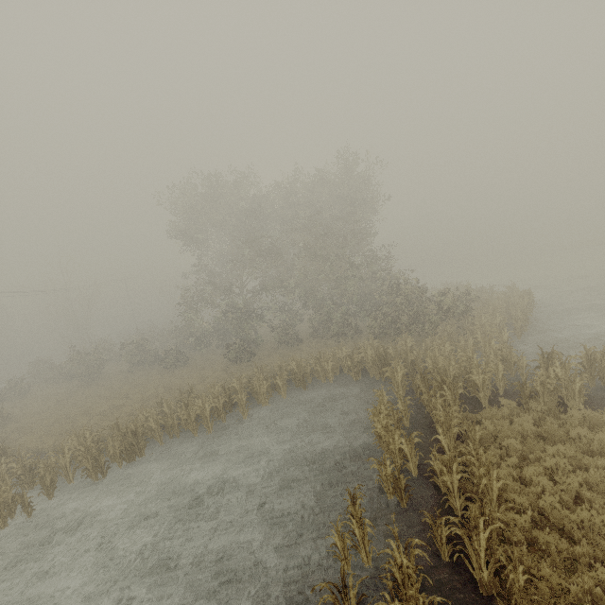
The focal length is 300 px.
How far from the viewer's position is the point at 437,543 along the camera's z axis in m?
7.15

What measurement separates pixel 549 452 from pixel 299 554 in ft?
24.2

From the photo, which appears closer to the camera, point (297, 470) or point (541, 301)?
point (297, 470)

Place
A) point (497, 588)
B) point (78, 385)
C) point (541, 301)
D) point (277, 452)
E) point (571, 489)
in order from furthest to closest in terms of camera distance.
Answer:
1. point (78, 385)
2. point (541, 301)
3. point (277, 452)
4. point (571, 489)
5. point (497, 588)

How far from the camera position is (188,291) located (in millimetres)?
30750

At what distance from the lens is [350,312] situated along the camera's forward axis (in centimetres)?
2892

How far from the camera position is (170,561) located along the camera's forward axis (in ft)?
27.4

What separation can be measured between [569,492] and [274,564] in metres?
7.53

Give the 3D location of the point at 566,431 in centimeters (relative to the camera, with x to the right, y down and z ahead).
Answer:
(827, 404, 947)

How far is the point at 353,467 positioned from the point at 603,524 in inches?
245

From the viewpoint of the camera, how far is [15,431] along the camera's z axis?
813 inches

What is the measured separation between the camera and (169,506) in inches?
417

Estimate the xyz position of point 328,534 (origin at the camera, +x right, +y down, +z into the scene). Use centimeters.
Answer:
(69, 619, 807)

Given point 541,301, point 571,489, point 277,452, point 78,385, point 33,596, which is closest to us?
point 571,489

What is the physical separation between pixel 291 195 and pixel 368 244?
8.21 m

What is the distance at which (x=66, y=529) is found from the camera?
1054 centimetres

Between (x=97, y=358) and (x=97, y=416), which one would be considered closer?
(x=97, y=416)

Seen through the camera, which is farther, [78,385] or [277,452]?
[78,385]

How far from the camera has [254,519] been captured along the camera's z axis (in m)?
9.16

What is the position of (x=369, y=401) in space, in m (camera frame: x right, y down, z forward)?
(3.27, 4.85, 14.86)
